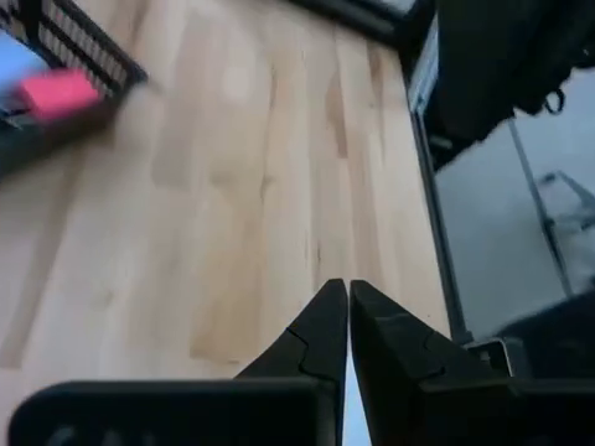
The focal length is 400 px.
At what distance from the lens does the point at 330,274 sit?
0.330m

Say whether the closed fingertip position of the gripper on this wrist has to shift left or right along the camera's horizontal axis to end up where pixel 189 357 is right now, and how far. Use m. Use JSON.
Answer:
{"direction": "left", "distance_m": 0.083}

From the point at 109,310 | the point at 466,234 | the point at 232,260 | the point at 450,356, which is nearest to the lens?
the point at 450,356

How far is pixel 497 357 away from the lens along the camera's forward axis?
1.007ft

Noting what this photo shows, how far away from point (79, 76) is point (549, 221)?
230.8 centimetres

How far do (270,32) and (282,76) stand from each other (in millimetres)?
65

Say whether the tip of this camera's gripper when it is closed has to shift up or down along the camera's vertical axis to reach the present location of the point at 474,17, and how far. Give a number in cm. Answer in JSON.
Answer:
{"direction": "up", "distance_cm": 8.5}

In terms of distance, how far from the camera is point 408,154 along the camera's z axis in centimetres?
45.0

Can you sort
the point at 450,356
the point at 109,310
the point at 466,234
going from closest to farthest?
the point at 450,356 < the point at 109,310 < the point at 466,234

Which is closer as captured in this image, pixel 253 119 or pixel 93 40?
pixel 93 40

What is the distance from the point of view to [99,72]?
0.943ft

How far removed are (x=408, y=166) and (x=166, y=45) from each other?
0.888ft

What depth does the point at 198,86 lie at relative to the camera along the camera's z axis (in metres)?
0.364

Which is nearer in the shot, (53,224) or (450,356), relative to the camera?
(450,356)

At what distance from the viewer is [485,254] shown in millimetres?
1700

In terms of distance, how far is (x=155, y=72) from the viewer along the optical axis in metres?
0.350

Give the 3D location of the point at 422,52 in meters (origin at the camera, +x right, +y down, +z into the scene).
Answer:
(0.161, -0.220, 0.512)

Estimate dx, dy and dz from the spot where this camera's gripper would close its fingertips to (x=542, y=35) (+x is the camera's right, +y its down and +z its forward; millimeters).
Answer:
(63, -79, 14)

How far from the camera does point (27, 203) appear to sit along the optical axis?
257 mm

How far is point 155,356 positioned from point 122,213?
3.93 inches

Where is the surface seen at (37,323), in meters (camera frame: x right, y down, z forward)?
(-0.147, 0.057, 0.230)

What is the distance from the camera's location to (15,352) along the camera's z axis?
21.9cm

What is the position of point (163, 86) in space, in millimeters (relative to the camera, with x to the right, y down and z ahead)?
(-115, -117, 347)

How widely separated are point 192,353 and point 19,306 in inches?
3.98

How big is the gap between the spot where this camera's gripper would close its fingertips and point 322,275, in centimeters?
22.0

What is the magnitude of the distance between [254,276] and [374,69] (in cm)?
33.3
